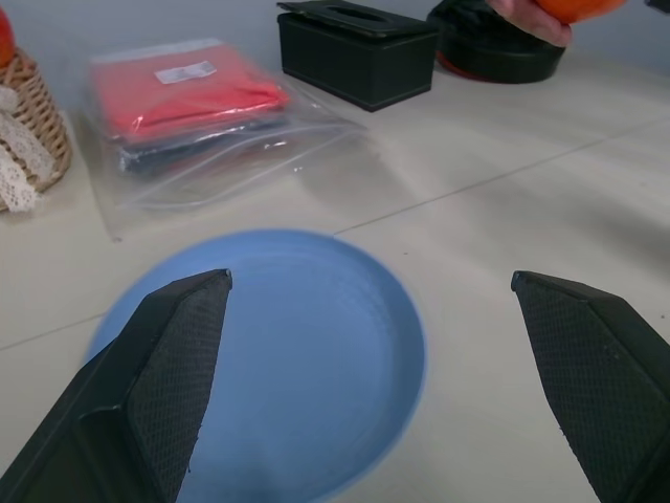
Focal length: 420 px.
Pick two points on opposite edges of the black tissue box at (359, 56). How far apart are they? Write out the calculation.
True span ≈ 21.8 cm
Edges: (280, 36), (431, 75)
Apparent span = √((431 − 280)² + (75 − 36)²) = 156 px
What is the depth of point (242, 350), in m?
0.250
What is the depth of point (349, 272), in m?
0.292
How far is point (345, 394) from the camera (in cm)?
22.7
